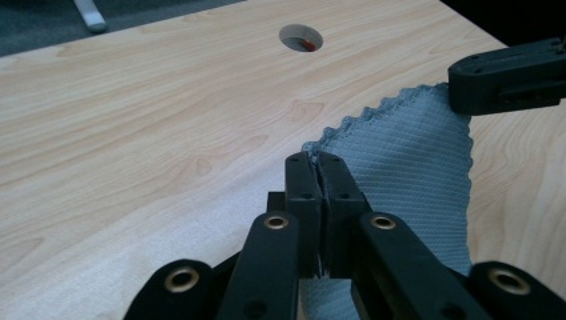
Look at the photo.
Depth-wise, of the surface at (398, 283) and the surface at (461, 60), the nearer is the surface at (398, 283).
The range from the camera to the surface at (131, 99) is 0.239 m.
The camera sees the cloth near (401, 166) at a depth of 0.128 m.
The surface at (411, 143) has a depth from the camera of 0.128 m.
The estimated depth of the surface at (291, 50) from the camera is 0.306 m.
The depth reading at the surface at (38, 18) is 1.188 m.
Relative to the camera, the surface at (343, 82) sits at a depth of 0.291 m.
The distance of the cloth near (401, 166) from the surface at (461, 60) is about 0.058 m.
